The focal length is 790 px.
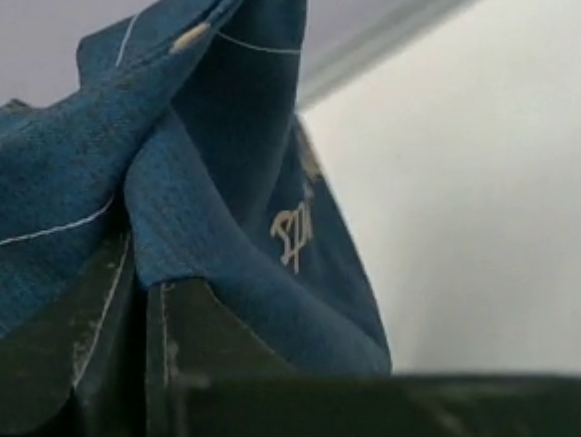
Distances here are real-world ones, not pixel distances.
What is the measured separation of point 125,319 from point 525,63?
0.586 metres

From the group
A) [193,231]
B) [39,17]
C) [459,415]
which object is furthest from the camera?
[39,17]

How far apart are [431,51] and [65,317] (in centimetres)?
60.6

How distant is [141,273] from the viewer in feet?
0.381

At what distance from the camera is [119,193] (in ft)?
0.429

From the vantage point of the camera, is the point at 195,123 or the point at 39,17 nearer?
the point at 195,123

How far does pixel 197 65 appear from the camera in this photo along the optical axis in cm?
14.0

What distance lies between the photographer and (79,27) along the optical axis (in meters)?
0.558

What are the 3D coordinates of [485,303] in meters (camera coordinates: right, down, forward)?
(0.130, 0.056, 0.558)

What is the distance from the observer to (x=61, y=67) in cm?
57.8

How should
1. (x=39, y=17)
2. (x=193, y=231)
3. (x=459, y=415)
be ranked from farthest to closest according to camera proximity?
(x=39, y=17) > (x=193, y=231) > (x=459, y=415)

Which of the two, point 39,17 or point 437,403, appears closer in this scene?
point 437,403

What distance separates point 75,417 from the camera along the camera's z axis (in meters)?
0.065

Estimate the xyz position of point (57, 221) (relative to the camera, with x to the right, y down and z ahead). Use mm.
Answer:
(-40, 1, 132)

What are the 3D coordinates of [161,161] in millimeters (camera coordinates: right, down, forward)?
(-22, -10, 129)

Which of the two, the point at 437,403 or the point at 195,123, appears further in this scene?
the point at 195,123

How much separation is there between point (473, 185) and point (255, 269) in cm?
48.4

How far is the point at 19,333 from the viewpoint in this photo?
0.091 m

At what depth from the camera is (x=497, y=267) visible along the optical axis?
22.29 inches

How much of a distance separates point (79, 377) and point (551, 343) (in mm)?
495

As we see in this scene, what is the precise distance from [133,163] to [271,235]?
1.72 inches

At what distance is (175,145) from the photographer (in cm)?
13.1
